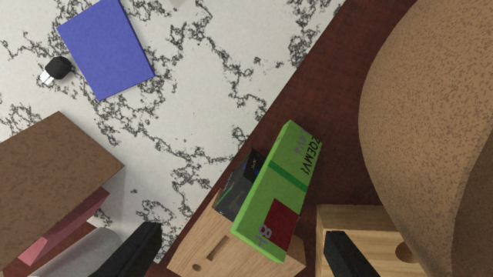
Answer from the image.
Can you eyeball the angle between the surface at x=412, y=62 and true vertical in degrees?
3°.

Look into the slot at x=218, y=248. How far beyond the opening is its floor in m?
0.008 m.

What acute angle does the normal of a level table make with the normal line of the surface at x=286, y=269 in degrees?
0°.

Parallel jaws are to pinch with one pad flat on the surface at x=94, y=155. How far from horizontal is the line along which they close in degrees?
35°.

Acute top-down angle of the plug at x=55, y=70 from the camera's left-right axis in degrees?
32°.

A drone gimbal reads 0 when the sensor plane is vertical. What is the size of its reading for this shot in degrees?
68°.

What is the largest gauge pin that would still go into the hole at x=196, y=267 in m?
0.013 m.

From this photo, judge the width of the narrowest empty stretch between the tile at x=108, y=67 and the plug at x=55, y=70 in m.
0.007 m.

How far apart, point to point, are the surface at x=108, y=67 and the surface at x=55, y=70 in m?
0.057 m.

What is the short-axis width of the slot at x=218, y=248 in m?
0.009 m.

